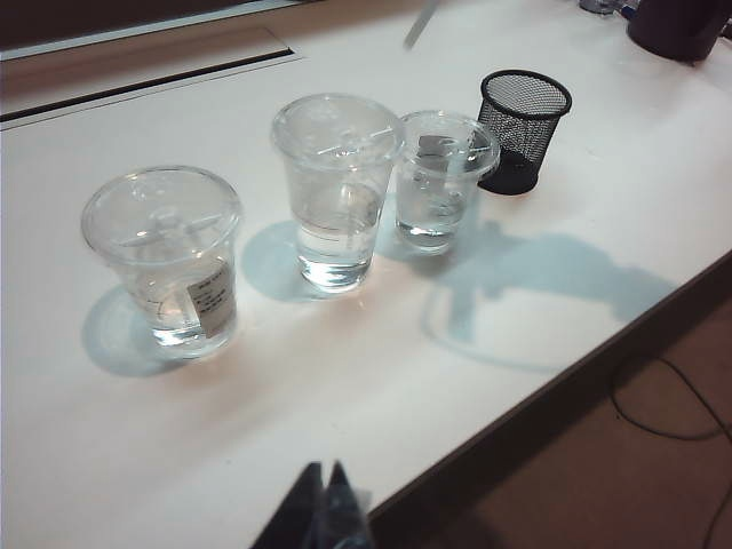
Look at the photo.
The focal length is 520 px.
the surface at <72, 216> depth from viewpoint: 49 centimetres.
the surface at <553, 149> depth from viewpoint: 64 centimetres.
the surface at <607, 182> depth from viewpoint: 60 centimetres.
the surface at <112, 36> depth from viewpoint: 72 centimetres.
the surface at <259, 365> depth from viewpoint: 40 centimetres.
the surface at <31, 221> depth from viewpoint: 48 centimetres.
